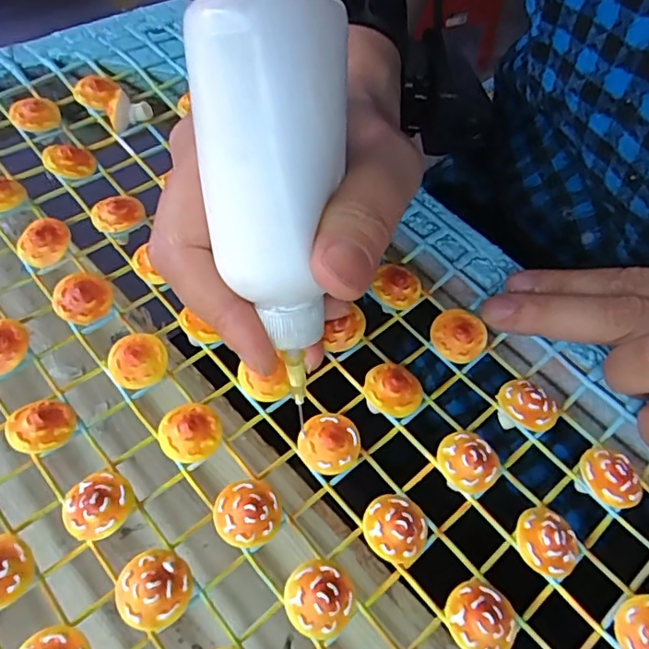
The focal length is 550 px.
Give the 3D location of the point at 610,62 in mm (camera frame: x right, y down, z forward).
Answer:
(98, -90, 189)

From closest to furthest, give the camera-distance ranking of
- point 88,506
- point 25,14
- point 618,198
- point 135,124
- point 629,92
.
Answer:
point 88,506 < point 629,92 < point 618,198 < point 135,124 < point 25,14

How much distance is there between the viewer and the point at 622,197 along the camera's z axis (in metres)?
0.210

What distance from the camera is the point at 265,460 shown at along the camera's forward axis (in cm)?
20.4

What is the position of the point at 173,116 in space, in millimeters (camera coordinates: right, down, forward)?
(-72, -99, 263)

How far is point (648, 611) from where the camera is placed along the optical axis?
0.156 m

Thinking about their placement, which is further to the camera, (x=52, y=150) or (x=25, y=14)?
(x=25, y=14)

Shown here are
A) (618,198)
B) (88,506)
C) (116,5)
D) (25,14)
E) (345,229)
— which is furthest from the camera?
(116,5)

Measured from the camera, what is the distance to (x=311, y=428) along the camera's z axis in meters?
0.180

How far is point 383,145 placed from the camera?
0.156m

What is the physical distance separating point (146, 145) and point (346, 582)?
0.200 metres

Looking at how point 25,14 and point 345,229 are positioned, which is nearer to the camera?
point 345,229

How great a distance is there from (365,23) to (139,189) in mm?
118

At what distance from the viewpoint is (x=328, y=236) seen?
132 mm

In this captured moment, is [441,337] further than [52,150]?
No

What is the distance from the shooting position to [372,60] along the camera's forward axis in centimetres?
21.6

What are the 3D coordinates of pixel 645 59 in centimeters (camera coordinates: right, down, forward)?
(10.4, -8.6, 17.9)

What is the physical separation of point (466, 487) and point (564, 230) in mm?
153

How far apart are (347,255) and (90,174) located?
0.515ft

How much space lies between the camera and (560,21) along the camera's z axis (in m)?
0.201

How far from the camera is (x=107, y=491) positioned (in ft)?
0.536

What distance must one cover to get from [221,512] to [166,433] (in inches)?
1.24

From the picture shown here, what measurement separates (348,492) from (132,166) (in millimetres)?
169
